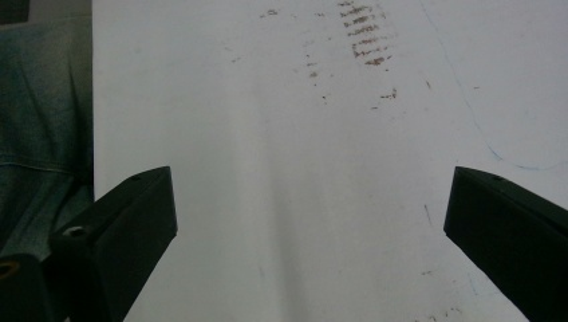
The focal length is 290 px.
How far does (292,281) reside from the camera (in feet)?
0.65

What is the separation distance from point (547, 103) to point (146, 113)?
32.5 centimetres

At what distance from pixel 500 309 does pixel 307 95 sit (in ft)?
0.66

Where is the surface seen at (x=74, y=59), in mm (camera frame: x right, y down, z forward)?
(-280, -135, 386)

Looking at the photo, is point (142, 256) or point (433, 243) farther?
point (433, 243)

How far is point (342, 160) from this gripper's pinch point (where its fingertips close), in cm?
11.6

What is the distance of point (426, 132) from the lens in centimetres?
22.8

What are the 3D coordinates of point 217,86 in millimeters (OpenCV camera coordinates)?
(-55, -62, 243)

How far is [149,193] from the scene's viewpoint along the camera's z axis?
7.8cm

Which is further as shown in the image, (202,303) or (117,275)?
(202,303)

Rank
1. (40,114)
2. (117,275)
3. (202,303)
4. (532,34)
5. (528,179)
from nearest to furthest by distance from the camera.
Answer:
(117,275), (202,303), (528,179), (532,34), (40,114)

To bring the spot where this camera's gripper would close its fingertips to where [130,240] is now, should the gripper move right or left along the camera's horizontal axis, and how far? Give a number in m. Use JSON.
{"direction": "left", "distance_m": 0.046}

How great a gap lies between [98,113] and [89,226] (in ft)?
0.70

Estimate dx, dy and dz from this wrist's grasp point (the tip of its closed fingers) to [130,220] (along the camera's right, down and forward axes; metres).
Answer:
(-0.046, 0.008, -0.042)

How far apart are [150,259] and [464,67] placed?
0.896 feet

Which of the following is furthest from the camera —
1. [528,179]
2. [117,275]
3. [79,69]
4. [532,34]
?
[79,69]

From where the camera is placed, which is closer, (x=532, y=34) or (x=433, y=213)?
(x=433, y=213)

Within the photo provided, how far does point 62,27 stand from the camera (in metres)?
0.40

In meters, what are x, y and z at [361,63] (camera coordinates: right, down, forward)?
(0.066, -0.082, 0.247)

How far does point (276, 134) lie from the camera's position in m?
0.23

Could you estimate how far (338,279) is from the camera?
19.7 cm

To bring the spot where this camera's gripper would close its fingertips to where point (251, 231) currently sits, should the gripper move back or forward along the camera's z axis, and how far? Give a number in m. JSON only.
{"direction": "forward", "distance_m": 0.095}

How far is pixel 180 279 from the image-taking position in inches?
7.82

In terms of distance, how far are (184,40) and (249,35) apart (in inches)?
2.29

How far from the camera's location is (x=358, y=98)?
0.24 meters

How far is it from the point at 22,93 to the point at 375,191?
431mm

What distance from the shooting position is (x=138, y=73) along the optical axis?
0.813ft
